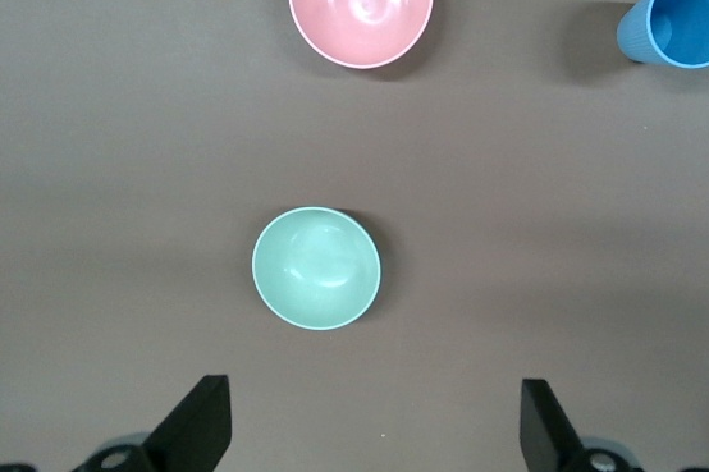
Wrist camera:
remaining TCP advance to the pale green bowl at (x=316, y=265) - 39.6 cm
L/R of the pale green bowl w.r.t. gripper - left
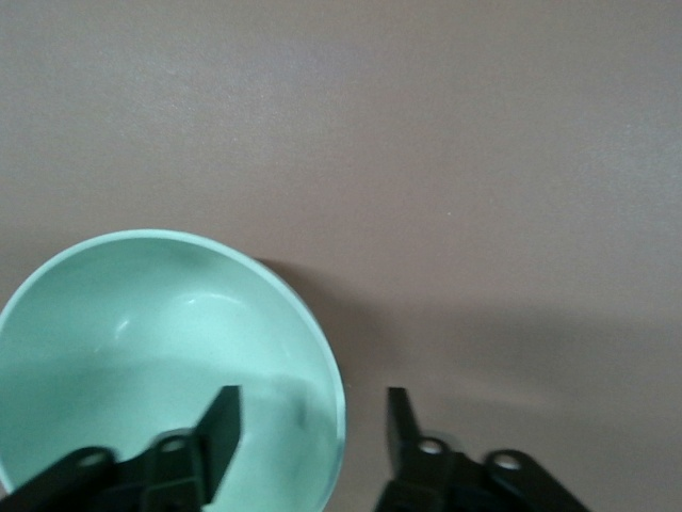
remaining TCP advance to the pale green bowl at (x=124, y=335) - 2.5 cm
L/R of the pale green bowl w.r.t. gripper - left
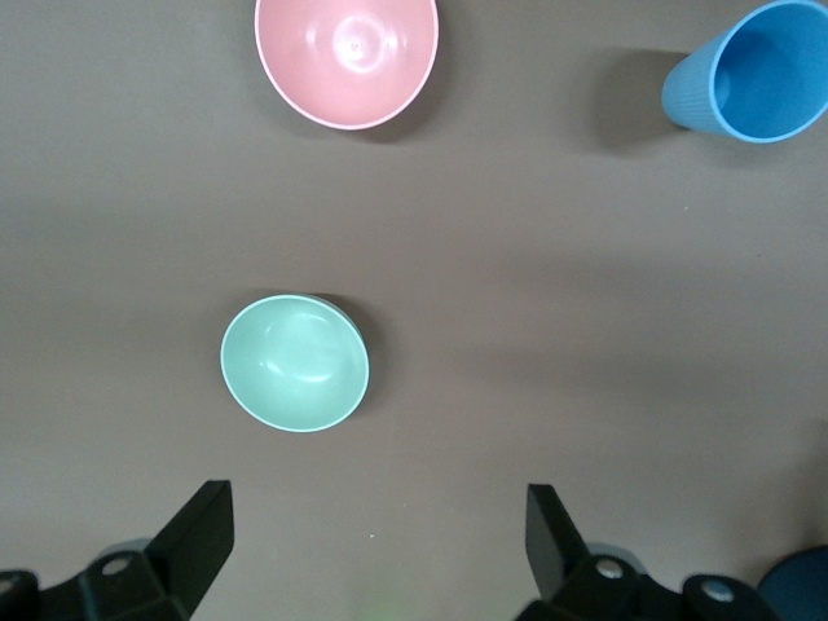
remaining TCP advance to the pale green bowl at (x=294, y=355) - 33.3 cm
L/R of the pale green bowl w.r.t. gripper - left
